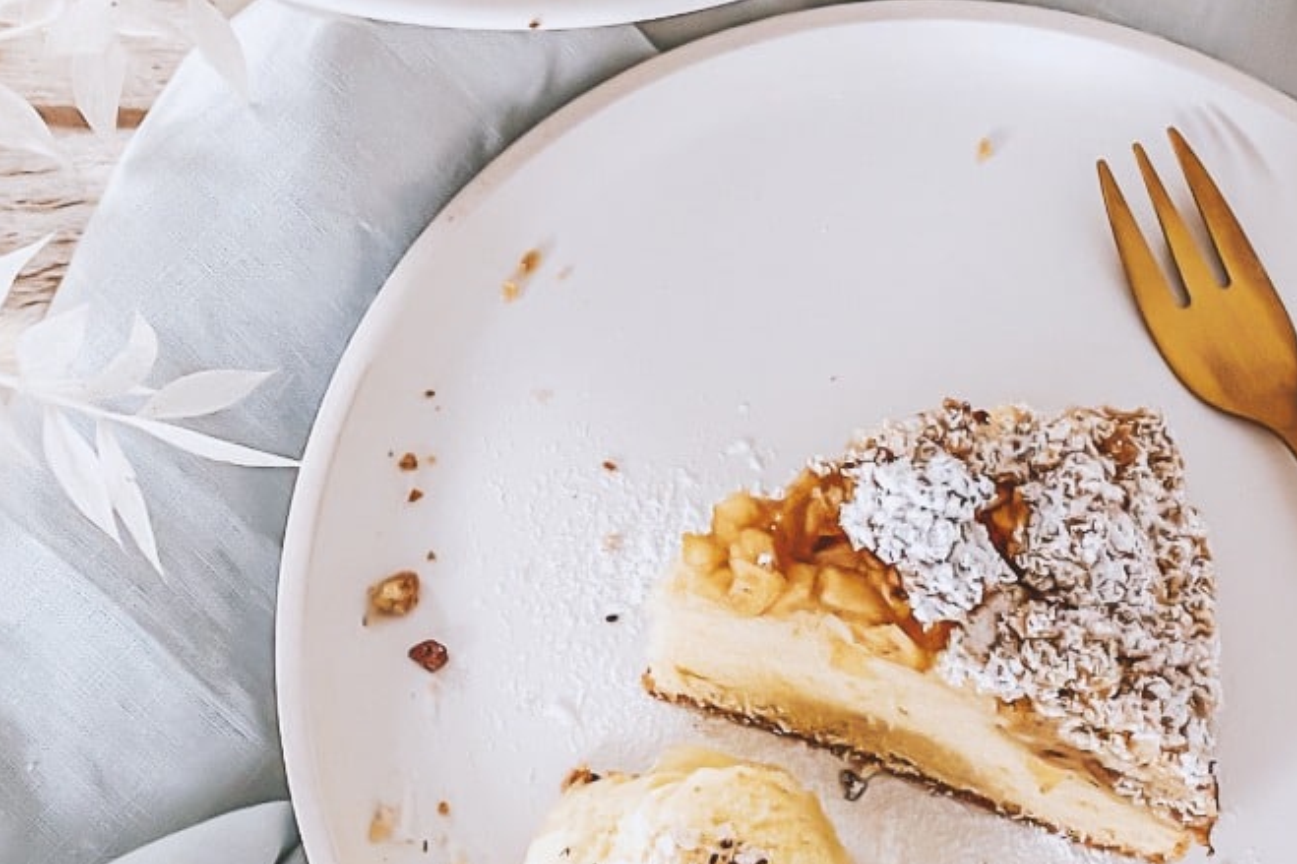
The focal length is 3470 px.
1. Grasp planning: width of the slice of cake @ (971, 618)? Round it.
0.06 meters
